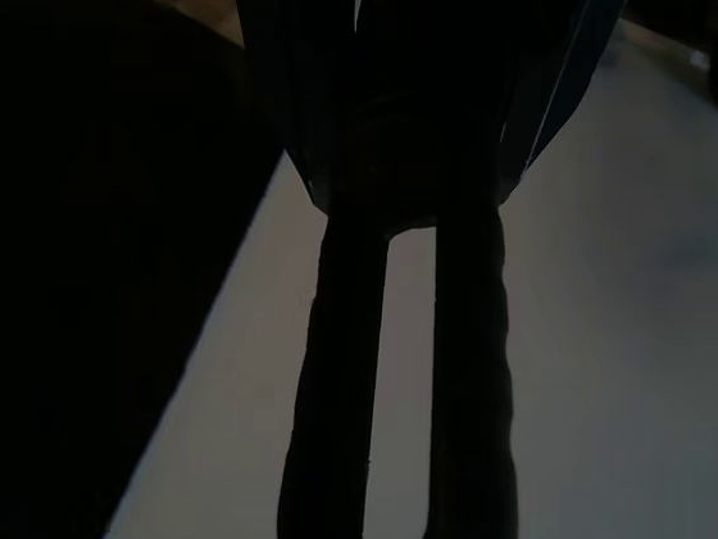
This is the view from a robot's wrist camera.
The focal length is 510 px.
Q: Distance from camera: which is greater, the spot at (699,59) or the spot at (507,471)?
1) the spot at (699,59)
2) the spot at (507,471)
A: 1)
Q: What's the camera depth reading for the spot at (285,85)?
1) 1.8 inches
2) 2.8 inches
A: 2)
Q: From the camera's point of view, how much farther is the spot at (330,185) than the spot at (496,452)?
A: 1.0 inches
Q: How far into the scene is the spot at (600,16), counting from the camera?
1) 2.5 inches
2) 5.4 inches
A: 1)
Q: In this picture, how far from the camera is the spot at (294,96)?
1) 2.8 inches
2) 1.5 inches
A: 1)
